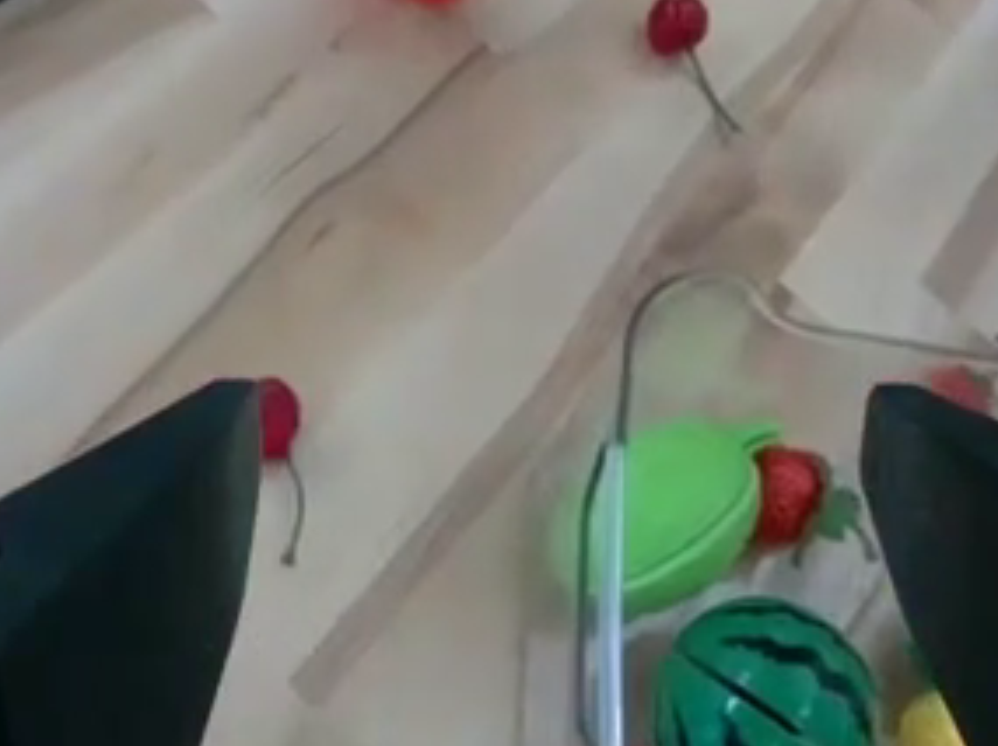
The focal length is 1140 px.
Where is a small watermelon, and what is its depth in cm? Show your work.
Location: (761, 709)
Edges: (656, 716), (877, 716)
Span in the image = 877 - 656 = 221 px
Actual span ≈ 5.9 cm
Distance from the camera = focal length · actual span / span in the image = 1140 · 5.9 / 221 = 30.4 cm
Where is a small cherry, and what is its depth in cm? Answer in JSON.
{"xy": [677, 26], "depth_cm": 45.2}
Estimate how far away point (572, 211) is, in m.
0.419
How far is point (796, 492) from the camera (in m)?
0.354
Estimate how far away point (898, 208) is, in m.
0.459
